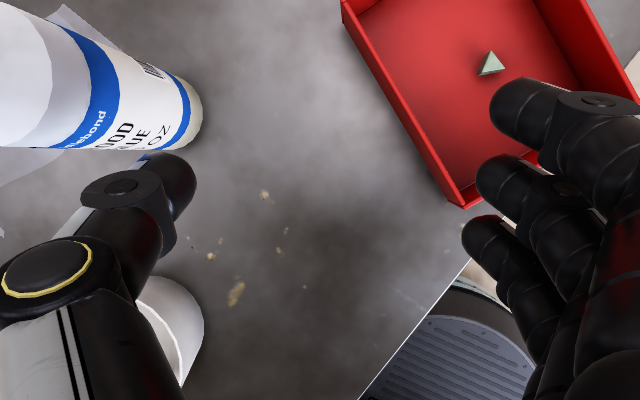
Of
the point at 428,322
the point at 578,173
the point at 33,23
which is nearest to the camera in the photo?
the point at 578,173

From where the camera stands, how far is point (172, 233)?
0.465ft

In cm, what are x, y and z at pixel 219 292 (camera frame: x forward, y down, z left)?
(36.3, 8.8, 9.6)

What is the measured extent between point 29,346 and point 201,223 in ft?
0.934

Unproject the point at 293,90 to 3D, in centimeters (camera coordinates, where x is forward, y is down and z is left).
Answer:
(33.4, -9.6, 2.3)

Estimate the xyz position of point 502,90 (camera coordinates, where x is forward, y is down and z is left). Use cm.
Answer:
(13.5, -3.9, -6.4)

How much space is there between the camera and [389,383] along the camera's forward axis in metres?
0.949

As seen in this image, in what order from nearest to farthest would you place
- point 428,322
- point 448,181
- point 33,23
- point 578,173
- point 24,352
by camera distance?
point 24,352 < point 578,173 < point 33,23 < point 448,181 < point 428,322

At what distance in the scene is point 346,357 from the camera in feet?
1.180

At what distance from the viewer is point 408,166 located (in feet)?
1.093

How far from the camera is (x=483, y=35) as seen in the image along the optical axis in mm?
311

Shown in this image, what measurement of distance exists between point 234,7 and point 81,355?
32.4 cm

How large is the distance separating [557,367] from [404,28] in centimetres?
29.5

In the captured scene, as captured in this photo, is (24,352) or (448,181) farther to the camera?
(448,181)

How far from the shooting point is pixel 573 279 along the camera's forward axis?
10.5 centimetres

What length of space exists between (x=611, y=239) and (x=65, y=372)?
4.09 inches

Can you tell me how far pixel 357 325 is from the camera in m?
0.355

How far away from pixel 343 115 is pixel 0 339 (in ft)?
0.933

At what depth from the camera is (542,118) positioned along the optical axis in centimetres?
11.9

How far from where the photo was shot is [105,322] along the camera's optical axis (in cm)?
8.2

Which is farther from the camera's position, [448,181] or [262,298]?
[262,298]

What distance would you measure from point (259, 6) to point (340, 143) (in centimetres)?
13.6

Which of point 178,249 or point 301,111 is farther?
point 178,249
